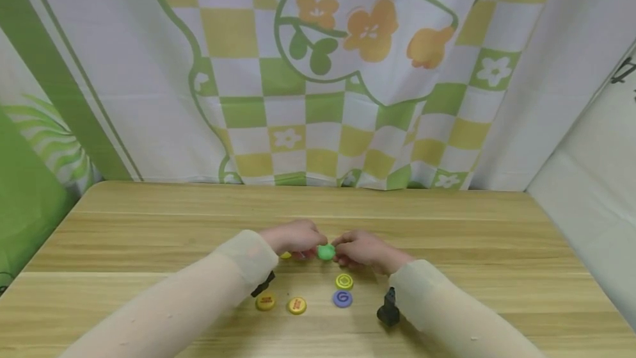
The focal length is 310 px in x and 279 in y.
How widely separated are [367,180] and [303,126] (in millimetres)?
202

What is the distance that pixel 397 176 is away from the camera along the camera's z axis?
2.307 ft

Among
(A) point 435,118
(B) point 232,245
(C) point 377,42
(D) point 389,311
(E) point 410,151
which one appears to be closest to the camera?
(B) point 232,245

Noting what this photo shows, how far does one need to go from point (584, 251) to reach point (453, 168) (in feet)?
1.01

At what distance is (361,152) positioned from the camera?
0.66 meters

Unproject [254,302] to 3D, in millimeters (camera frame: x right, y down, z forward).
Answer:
(-102, 222, 498)

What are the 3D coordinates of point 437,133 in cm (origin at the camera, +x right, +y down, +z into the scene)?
(24.6, -10.4, 62.5)

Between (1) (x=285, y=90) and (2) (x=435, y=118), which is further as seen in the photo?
(2) (x=435, y=118)

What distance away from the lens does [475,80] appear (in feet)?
1.74

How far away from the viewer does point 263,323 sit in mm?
472

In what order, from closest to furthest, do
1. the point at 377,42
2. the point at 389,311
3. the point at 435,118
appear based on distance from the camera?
the point at 389,311
the point at 377,42
the point at 435,118

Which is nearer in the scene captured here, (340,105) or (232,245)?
(232,245)

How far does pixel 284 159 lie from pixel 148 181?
1.025 ft

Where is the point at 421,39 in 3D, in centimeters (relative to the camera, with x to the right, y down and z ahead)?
(15.2, -22.5, 45.2)

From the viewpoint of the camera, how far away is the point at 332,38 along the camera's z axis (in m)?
0.48

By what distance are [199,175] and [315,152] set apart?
272mm

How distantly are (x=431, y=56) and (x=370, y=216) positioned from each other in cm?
35.1

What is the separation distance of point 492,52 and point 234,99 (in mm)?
439

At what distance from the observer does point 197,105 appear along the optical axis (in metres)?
0.57

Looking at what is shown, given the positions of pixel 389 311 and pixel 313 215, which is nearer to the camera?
pixel 389 311

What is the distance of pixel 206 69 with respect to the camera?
1.667ft

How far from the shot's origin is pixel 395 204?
0.68 metres

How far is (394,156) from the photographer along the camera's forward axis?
2.031 ft
